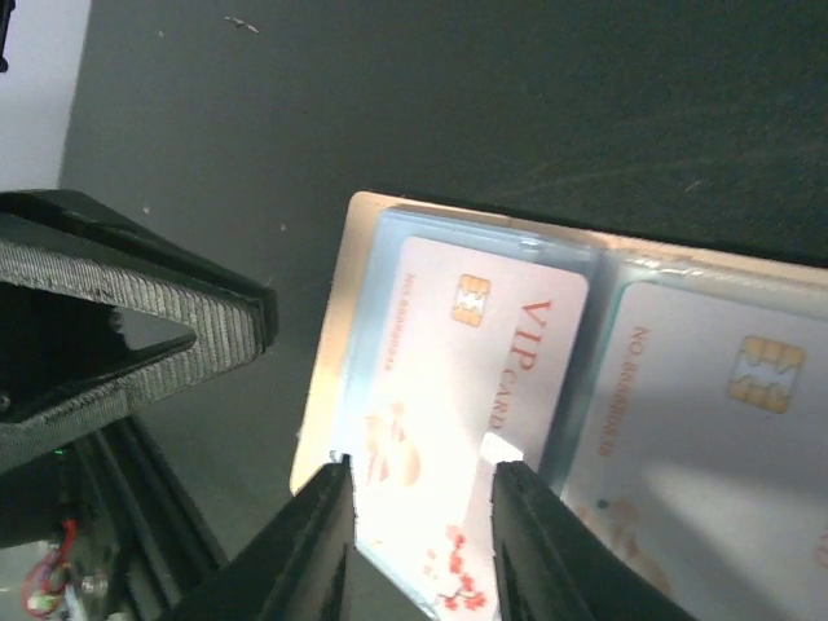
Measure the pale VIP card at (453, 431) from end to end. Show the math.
Actual size ~ 8.8 cm
Edge pixels: (413, 590), (498, 257)
Size in the image = sqrt((498 - 413)**2 + (590 - 257)**2) = 344 px
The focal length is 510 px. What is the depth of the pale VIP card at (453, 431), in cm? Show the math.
Distance from the camera = focal length * actual size / size in the image = 510 * 8.8 / 344 = 13.0 cm
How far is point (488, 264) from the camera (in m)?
0.124
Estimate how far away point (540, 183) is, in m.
0.123
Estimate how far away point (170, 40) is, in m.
0.306
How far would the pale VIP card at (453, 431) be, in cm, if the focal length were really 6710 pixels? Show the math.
Distance from the camera = focal length * actual size / size in the image = 6710 * 8.8 / 344 = 171.7 cm
